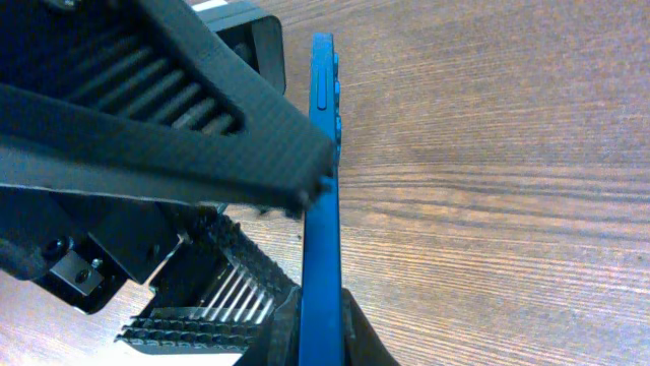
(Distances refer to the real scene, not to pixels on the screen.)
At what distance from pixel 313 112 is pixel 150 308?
0.107 meters

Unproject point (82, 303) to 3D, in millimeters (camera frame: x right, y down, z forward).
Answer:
(-97, 49, 132)

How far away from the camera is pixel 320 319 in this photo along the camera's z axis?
0.236 ft

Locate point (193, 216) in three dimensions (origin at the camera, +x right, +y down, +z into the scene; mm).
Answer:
(-59, 16, 151)

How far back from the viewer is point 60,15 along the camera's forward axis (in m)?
0.066

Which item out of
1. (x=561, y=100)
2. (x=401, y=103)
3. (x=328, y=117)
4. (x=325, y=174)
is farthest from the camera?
(x=401, y=103)

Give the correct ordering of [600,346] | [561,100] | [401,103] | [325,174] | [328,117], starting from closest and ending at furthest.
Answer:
[325,174], [328,117], [600,346], [561,100], [401,103]

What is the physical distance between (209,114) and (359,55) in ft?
0.733

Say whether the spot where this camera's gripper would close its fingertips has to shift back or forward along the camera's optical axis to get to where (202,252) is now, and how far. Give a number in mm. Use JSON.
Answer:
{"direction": "forward", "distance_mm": 59}

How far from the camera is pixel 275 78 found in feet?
0.530

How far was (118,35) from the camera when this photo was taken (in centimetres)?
6.9

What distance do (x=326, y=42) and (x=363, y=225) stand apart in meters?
0.137

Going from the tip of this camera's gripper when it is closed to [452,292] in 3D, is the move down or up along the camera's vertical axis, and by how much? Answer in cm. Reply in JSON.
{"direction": "down", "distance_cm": 3.2}

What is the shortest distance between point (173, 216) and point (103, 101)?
0.294ft

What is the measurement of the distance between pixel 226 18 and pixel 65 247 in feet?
0.339

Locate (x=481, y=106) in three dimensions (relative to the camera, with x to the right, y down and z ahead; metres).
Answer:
(0.102, -0.049, 0.210)

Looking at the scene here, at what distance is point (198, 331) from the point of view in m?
0.131

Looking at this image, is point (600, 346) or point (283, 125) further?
point (600, 346)

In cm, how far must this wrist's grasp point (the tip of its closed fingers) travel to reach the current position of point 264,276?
5.8

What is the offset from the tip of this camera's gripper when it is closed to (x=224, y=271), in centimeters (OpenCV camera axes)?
(-4.4, 0.6, 5.6)

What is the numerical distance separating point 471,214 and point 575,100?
0.086 meters

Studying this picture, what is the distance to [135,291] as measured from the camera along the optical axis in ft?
1.169

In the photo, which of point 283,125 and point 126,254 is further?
point 126,254

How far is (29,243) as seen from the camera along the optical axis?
93mm

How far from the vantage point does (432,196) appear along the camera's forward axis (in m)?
0.216

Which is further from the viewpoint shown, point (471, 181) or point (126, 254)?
point (471, 181)

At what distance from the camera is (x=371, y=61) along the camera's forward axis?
10.12 inches
